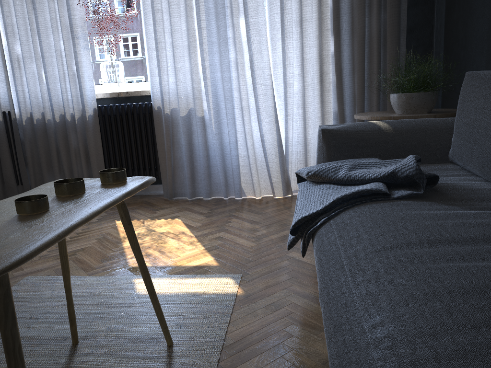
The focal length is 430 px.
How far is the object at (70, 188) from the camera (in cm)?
104.5
